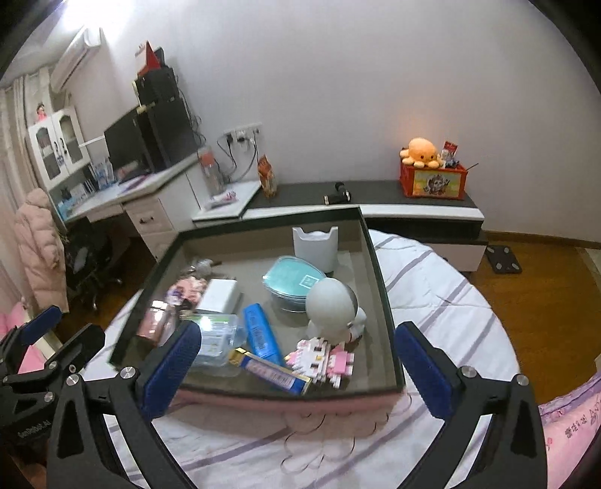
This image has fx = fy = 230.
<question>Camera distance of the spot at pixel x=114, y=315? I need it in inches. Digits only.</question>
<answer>51.5</answer>
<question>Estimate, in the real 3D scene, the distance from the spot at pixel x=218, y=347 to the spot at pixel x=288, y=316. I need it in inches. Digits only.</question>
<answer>3.4</answer>
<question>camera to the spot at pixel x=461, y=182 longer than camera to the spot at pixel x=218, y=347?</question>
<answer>yep</answer>
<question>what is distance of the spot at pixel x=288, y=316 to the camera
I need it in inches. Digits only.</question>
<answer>9.9</answer>
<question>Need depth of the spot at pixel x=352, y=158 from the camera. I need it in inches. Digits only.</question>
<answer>45.2</answer>
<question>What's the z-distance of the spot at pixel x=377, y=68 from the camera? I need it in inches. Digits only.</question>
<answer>31.1</answer>
